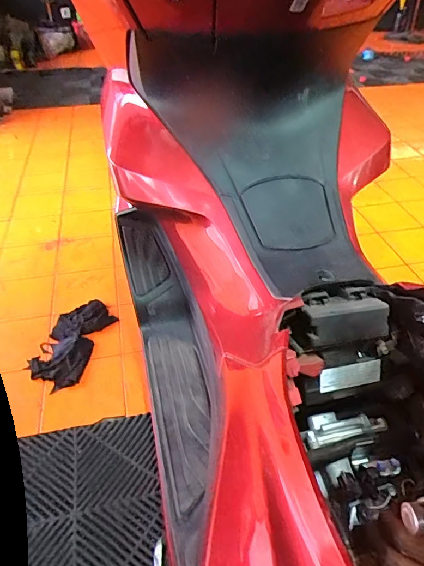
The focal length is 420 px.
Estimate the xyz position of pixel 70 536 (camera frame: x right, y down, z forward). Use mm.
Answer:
(-283, 504, 829)

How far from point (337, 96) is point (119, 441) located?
0.84 meters

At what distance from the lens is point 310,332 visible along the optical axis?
18.14 inches

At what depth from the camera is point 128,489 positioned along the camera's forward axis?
35.09 inches

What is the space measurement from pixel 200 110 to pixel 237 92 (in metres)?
0.06

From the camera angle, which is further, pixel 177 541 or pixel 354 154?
pixel 354 154

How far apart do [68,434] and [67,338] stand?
0.935ft

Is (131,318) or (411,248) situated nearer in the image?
(131,318)

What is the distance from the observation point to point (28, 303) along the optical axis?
1.41 m

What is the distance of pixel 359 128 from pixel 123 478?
84.1cm

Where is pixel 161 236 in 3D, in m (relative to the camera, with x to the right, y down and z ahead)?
(-0.106, -0.097, 0.873)

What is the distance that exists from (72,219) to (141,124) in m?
1.21

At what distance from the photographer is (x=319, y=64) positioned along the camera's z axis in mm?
641

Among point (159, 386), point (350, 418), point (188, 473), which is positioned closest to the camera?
point (350, 418)

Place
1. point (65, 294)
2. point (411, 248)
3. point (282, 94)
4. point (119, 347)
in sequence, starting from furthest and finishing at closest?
point (411, 248) → point (65, 294) → point (119, 347) → point (282, 94)

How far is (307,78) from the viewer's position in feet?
2.15

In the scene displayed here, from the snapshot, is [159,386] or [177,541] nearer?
[177,541]

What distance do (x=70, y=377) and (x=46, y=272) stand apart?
0.66 metres

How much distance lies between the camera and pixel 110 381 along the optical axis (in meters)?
1.10

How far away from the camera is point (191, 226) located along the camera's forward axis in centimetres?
62.2

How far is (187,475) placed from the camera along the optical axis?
1.947 ft

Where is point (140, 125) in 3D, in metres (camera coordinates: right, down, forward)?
(-0.111, -0.243, 0.643)

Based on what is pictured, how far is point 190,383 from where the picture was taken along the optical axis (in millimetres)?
743
